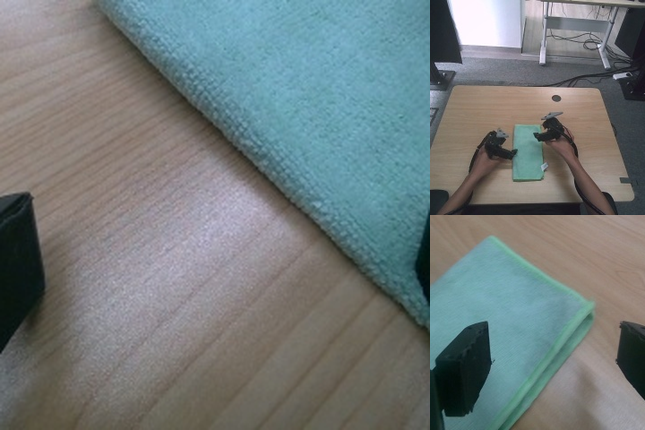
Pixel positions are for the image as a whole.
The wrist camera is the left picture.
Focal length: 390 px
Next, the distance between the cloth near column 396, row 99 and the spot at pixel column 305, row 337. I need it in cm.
7.0cm
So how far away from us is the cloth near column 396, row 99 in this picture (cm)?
10.9cm
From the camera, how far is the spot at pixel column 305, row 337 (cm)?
9.2cm
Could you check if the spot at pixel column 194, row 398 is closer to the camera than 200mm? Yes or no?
yes
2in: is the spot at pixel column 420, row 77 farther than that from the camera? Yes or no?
yes
